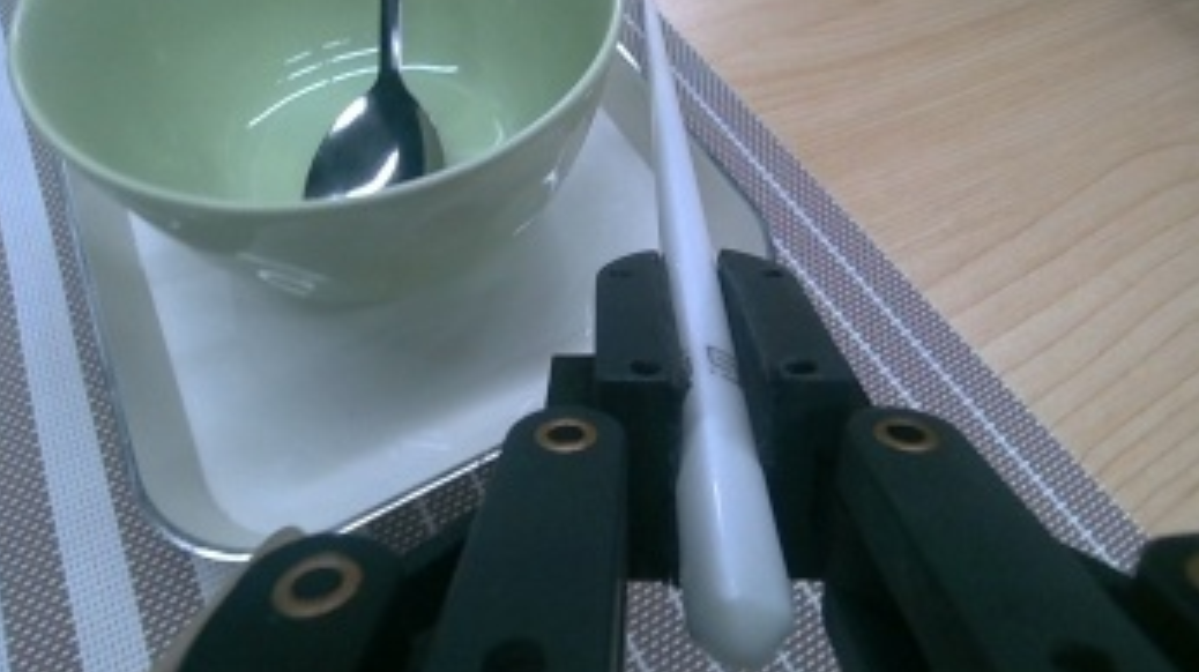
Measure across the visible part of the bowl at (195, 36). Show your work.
True span ≈ 10.9 cm
Edge pixels: (15, 79), (604, 79)
Apparent span = 604 − 15 = 589 px
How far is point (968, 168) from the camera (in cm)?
23.5
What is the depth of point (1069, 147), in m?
0.243
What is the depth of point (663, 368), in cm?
8.0
